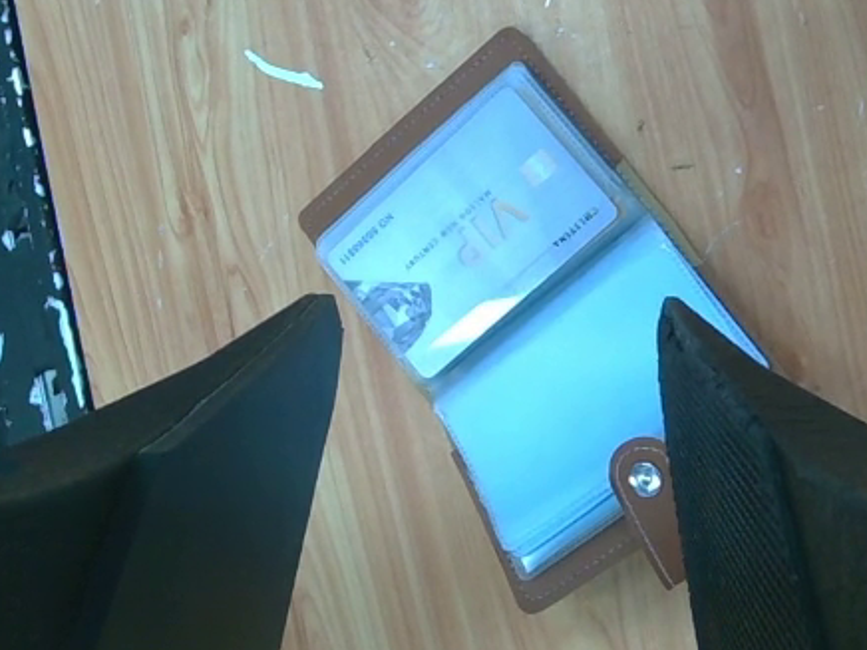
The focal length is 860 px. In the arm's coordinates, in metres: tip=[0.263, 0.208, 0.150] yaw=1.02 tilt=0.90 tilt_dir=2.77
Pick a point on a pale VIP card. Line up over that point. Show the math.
Pale VIP card: at (498, 209)
Spot straight below the gripper: (591, 274)
Error right in the picture ~ -0.030 m
Error up in the picture ~ 0.020 m
Picture right, in the arm's axes = (cos(yaw), sin(yaw)) = (cos(1.02), sin(1.02)) = (0.523, 0.852)
Picture up, in the arm's axes = (-sin(yaw), cos(yaw)) = (-0.852, 0.523)
Move = error right * picture right + error up * picture up = -0.030 * (0.523, 0.852) + 0.020 * (-0.852, 0.523) = (-0.033, -0.015) m
Goal = tip + move = (0.263, 0.208) + (-0.033, -0.015) = (0.230, 0.193) m
Distance to move = sqrt((-0.033)**2 + (-0.015)**2) = 0.036 m
Lined up before the move (within 0.02 m)? 0.036 >= 0.02, so no
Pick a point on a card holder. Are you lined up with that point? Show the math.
Card holder: at (551, 319)
Spot straight below the gripper: (591, 274)
Error right in the picture ~ -0.013 m
Error up in the picture ~ -0.014 m
Picture right, in the arm's axes = (cos(yaw), sin(yaw)) = (cos(1.02), sin(1.02)) = (0.523, 0.852)
Picture up, in the arm's axes = (-sin(yaw), cos(yaw)) = (-0.852, 0.523)
Move = error right * picture right + error up * picture up = -0.013 * (0.523, 0.852) + (-0.014) * (-0.852, 0.523) = (0.005, -0.018) m
Goal = tip + move = (0.263, 0.208) + (0.005, -0.018) = (0.268, 0.190) m
Distance to move = sqrt(0.005**2 + (-0.018)**2) = 0.019 m
Lined up (within 0.02 m)? 0.019 < 0.02, so yes
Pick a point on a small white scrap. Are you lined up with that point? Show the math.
Small white scrap: at (269, 70)
Spot straight below the gripper: (591, 274)
Error right in the picture ~ -0.120 m
Error up in the picture ~ 0.071 m
Picture right, in the arm's axes = (cos(yaw), sin(yaw)) = (cos(1.02), sin(1.02)) = (0.523, 0.852)
Picture up, in the arm's axes = (-sin(yaw), cos(yaw)) = (-0.852, 0.523)
Move = error right * picture right + error up * picture up = -0.120 * (0.523, 0.852) + 0.071 * (-0.852, 0.523) = (-0.123, -0.065) m
Goal = tip + move = (0.263, 0.208) + (-0.123, -0.065) = (0.140, 0.143) m
Distance to move = sqrt((-0.123)**2 + (-0.065)**2) = 0.139 m
Lined up (within 0.02 m)? 0.139 >= 0.02, so no
